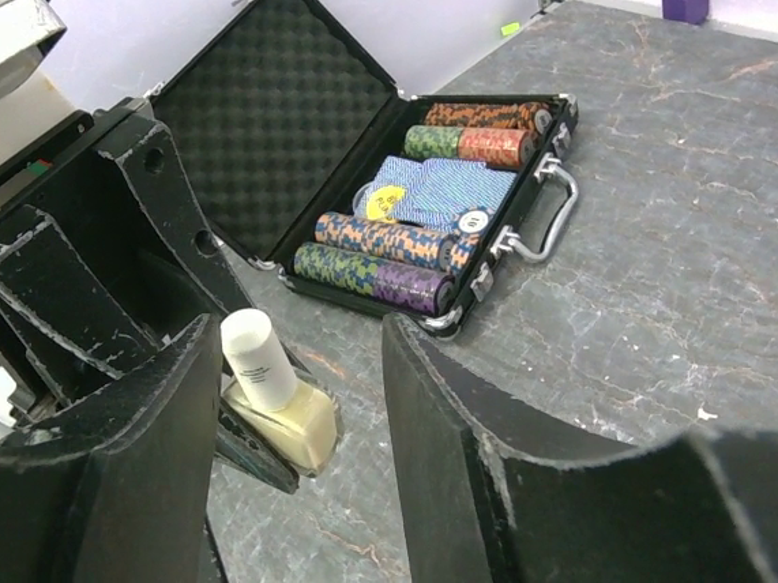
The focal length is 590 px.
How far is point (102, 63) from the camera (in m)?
0.660
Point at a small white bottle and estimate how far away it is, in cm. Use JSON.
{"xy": [281, 405], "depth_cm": 17.9}
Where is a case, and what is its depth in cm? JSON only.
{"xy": [285, 109], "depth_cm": 67.3}
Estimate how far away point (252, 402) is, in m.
0.180
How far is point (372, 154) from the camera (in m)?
0.688
